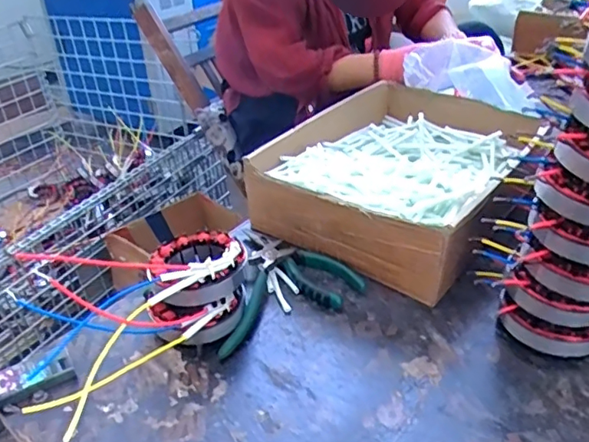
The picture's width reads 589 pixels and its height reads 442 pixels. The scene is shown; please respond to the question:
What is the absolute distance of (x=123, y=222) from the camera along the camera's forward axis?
4.027 ft

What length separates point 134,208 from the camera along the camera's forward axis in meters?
1.229

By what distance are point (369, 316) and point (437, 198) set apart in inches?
5.60

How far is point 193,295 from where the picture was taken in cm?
44.8

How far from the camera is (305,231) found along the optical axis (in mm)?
580

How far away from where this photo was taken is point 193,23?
4.101ft

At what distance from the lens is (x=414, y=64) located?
76.0 cm

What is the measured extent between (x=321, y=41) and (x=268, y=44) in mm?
102

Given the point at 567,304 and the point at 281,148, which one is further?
the point at 281,148

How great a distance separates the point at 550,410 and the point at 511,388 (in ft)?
0.102

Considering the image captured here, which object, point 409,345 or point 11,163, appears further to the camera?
point 11,163

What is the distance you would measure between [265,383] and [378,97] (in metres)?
0.446

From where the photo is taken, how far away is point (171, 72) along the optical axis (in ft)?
3.766

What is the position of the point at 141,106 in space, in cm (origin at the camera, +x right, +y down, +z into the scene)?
(-42.5, -31.8, 150.5)

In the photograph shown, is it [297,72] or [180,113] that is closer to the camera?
[297,72]

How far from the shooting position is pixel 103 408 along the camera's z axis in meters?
0.424

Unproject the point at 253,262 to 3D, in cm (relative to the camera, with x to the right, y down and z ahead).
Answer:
(-4.2, 4.2, 54.9)

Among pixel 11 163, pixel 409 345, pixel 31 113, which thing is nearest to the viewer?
pixel 409 345

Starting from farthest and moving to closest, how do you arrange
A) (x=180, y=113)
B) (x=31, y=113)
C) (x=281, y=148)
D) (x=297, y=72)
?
(x=31, y=113)
(x=180, y=113)
(x=297, y=72)
(x=281, y=148)

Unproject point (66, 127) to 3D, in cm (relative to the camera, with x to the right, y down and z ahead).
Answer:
(-74.1, -30.3, 175.7)

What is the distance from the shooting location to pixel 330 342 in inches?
18.93

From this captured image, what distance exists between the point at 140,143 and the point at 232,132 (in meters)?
0.448

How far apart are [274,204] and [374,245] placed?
124 millimetres
